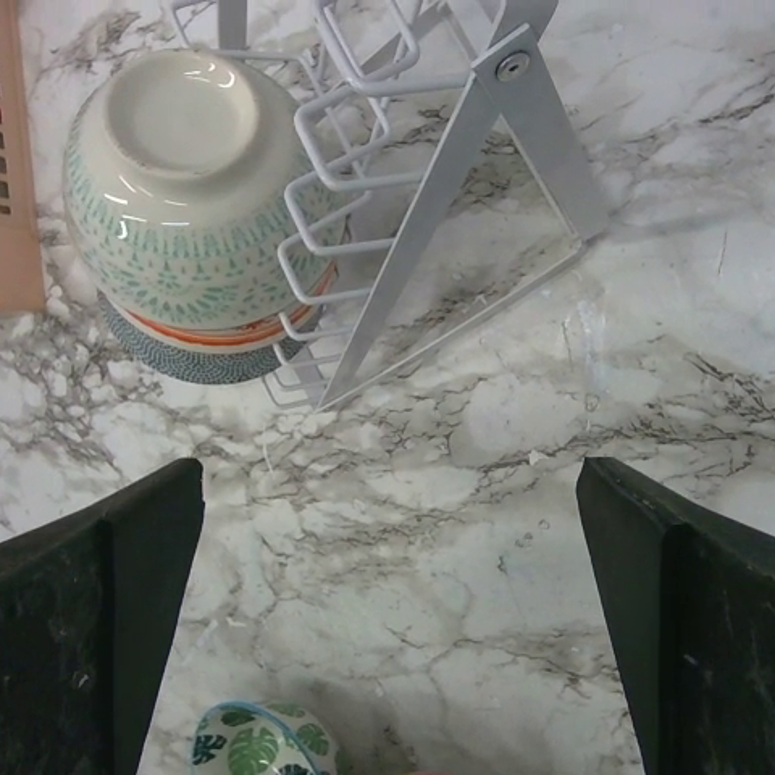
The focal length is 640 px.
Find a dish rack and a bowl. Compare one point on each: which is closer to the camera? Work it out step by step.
Dish rack: pixel (504, 81), depth ~ 14.0 cm
Bowl: pixel (184, 152), depth ~ 21.6 cm
Depths: 14.0 < 21.6
Closer to the camera: dish rack
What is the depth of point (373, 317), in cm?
26.3
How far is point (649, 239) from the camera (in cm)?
30.4
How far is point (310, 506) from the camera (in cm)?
42.4
